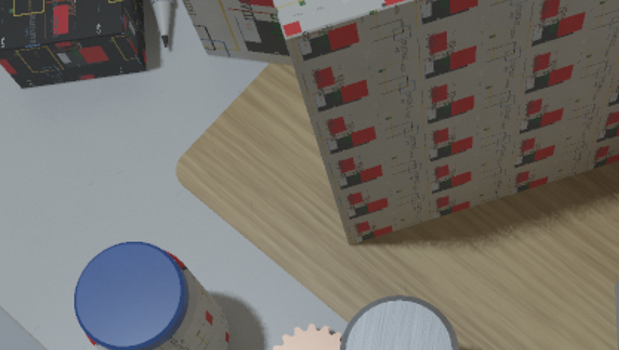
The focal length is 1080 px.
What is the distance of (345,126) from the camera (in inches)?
22.05

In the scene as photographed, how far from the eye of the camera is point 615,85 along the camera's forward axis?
0.610 m

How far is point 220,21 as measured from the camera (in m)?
0.749

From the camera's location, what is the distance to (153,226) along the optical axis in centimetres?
76.1

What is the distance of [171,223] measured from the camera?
76.0 cm

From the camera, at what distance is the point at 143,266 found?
621mm

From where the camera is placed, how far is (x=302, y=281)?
73.2 centimetres

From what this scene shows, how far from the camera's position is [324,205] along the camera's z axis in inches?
29.52
